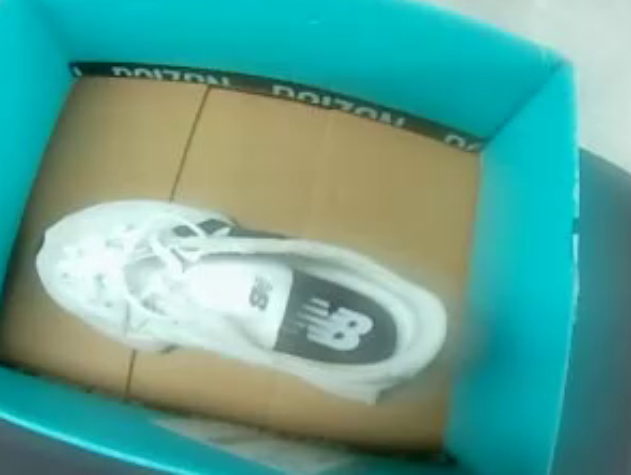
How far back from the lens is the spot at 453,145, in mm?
approx. 390 mm
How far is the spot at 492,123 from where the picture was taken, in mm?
approx. 348 mm
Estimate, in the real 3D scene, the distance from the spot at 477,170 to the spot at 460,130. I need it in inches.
approx. 1.7 in
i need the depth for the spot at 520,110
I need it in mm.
approx. 319 mm
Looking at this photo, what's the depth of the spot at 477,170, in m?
approx. 0.389 m
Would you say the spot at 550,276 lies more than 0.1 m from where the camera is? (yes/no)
yes
